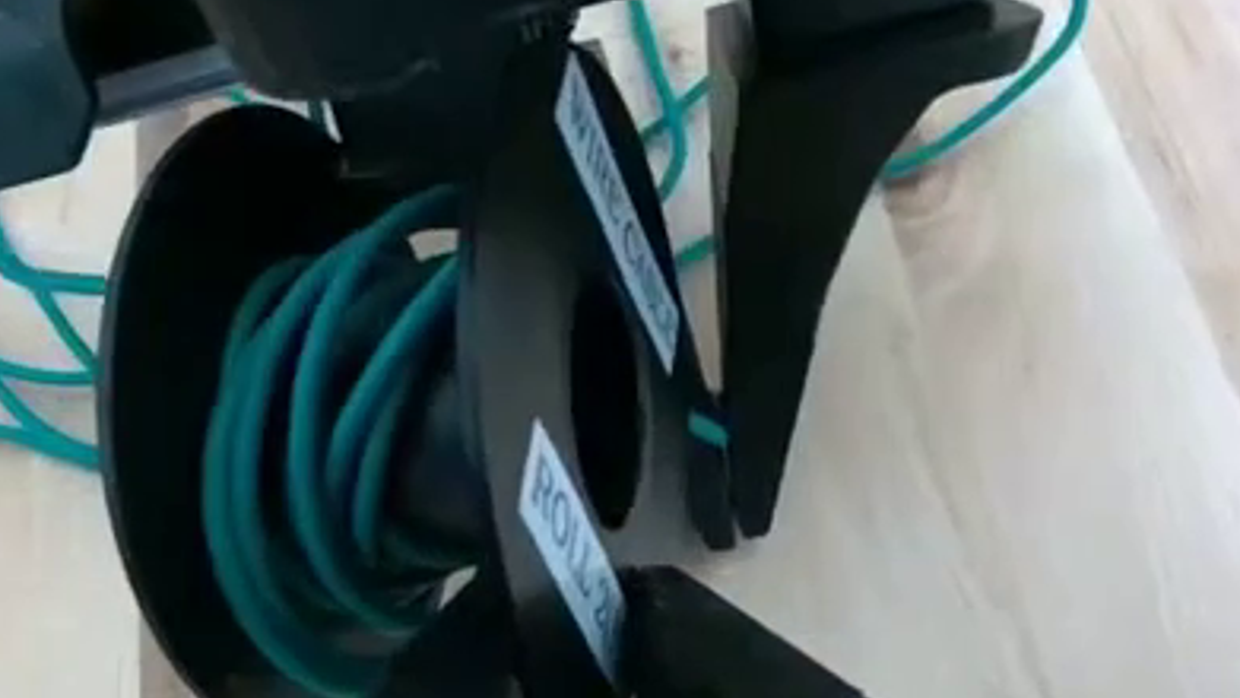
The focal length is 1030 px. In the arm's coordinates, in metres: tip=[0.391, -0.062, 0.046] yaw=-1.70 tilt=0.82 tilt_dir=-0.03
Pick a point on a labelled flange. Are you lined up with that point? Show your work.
Labelled flange: pixel (562, 594)
Going straight down, the gripper lands at: (589, 598)
Offset right in the image ≈ -0.002 m
Offset up in the image ≈ -0.005 m
Image right, in the arm's axes = (cos(yaw), sin(yaw)) = (cos(-1.70), sin(-1.70)) = (-0.129, -0.992)
Image up, in the arm's axes = (-sin(yaw), cos(yaw)) = (0.992, -0.129)
Move = offset right × image right + offset up × image up = -0.002 × (-0.129, -0.992) + (-0.005) × (0.992, -0.129) = (-0.005, 0.003) m
Target = tip + move = (0.391, -0.062) + (-0.005, 0.003) = (0.386, -0.059) m
Length of the move = √((-0.005)² + 0.003²) = 0.006 m
Lined up (within 0.02 m)? 0.006 < 0.02, so yes
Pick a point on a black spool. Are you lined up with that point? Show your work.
Black spool: pixel (528, 372)
Going straight down, the gripper lands at: (589, 598)
Offset right in the image ≈ -0.005 m
Offset up in the image ≈ 0.013 m
Image right, in the arm's axes = (cos(yaw), sin(yaw)) = (cos(-1.70), sin(-1.70)) = (-0.129, -0.992)
Image up, in the arm's axes = (-sin(yaw), cos(yaw)) = (0.992, -0.129)
Move = offset right × image right + offset up × image up = -0.005 × (-0.129, -0.992) + 0.013 × (0.992, -0.129) = (0.014, 0.003) m
Target = tip + move = (0.391, -0.062) + (0.014, 0.003) = (0.405, -0.059) m
Length of the move = √(0.014² + 0.003²) = 0.014 m
Lined up (within 0.02 m)? 0.014 < 0.02, so yes
